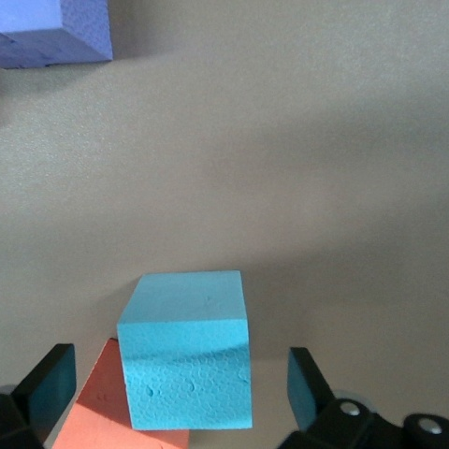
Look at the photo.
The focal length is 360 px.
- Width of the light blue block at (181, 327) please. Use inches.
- 2.3 in
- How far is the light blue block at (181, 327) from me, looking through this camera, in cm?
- 16.2 cm
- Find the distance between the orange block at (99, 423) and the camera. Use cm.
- 17.8 cm
